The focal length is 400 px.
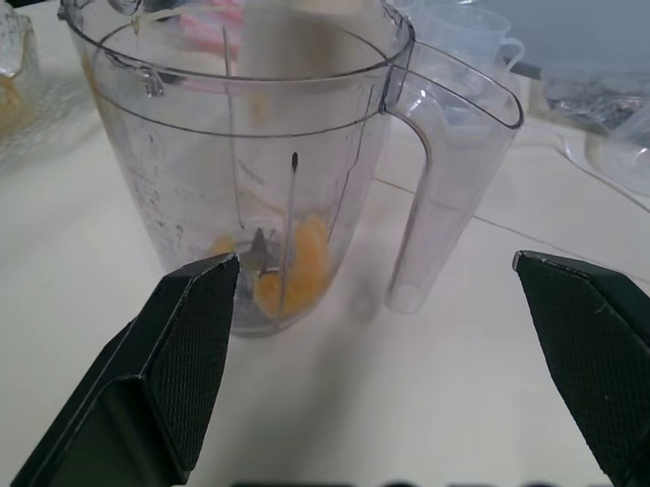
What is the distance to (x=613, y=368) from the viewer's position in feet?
0.218

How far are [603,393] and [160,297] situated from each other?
7.9 cm

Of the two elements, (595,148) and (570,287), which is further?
(595,148)

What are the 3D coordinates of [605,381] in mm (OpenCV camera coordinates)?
(49, 24, 69)

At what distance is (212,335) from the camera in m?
0.081

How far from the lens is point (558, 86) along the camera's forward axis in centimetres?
52.2

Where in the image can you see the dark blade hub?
(256, 254)

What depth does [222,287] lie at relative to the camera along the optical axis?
0.091 metres

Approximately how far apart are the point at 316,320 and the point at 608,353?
205 mm

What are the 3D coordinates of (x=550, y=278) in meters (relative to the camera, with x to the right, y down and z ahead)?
(0.049, 0.007, 0.086)

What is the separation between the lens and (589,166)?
446 millimetres

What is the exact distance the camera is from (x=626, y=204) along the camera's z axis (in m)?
0.405

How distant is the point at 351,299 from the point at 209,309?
202mm

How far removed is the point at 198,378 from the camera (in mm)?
73

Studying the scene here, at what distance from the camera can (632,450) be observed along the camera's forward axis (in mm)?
63

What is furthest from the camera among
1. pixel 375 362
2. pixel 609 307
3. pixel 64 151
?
pixel 64 151

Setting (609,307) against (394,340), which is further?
(394,340)
